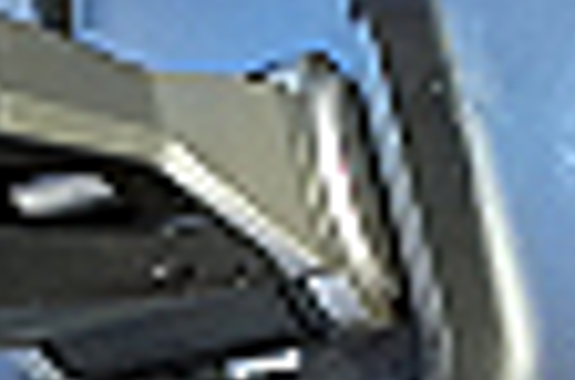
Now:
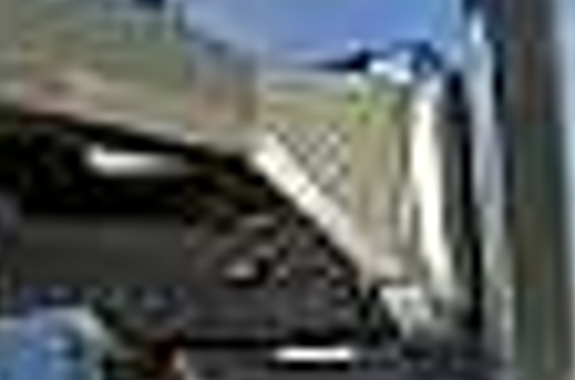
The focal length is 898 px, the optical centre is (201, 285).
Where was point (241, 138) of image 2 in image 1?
[145, 145]
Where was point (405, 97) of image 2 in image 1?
[304, 101]
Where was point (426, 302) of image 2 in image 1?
[353, 291]
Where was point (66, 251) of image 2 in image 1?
out of view
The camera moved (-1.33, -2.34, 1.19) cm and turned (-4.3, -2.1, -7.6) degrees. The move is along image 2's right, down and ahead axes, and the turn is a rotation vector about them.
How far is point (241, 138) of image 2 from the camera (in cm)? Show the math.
In image 1: (145, 145)
Lens distortion: small
Corrected for the turn = (145, 145) rotated by (4.3, 2.1, 7.6) degrees = (201, 71)
Disparity in y = 71 - 138 = -67 px
Pixels from centre = 71 - 285 = -214 px
Depth = (focal length * move down - pixels from centre * move ahead) / disparity = (898 * (-2.34) - (-214) * 1.19) / (-67) = (-2101.32 - (-254.66)) / (-67) = -1846.66 / (-67) = 27.6 cm
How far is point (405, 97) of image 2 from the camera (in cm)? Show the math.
In image 1: (304, 101)
Lens distortion: small
Corrected for the turn = (304, 101) rotated by (4.3, 2.1, 7.6) degrees = (368, 46)
Disparity in y = 46 - 97 = -51 px
Pixels from centre = 46 - 285 = -239 px
Depth = (focal length * move down - pixels from centre * move ahead) / disparity = (898 * (-2.34) - (-239) * 1.19) / (-51) = (-2101.32 - (-284.41)) / (-51) = -1816.91 / (-51) = 35.6 cm
